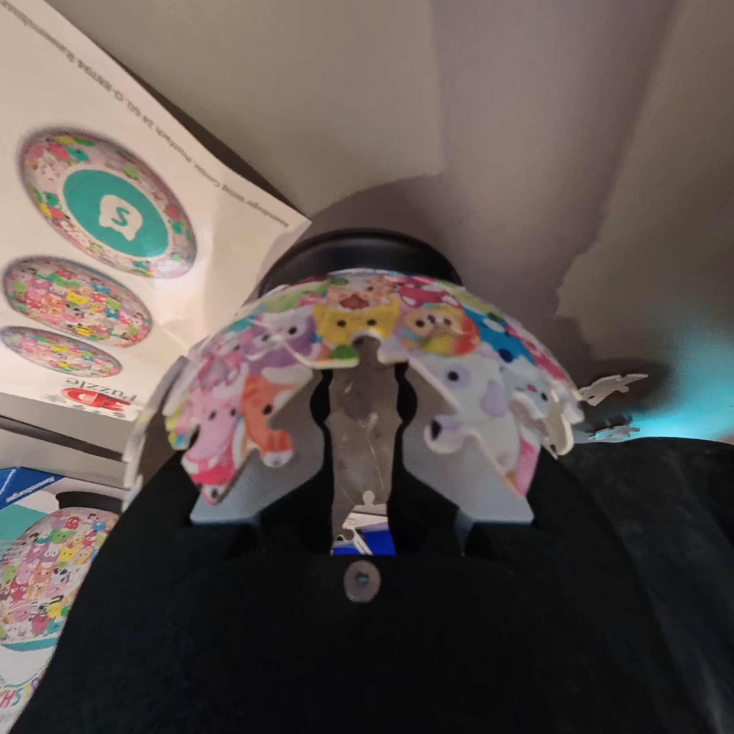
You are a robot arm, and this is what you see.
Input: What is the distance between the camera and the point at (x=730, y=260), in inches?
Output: 4.9in
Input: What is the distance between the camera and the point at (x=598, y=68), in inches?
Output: 2.9in
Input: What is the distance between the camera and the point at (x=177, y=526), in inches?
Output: 2.4in
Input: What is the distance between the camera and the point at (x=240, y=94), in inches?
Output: 3.0in
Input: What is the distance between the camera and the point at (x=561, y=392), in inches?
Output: 2.4in
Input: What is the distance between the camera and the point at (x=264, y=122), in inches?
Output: 3.1in
